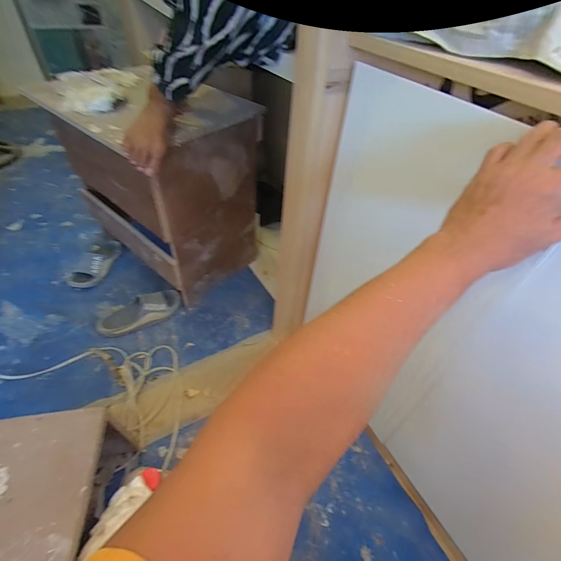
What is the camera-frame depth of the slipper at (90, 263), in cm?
120.3
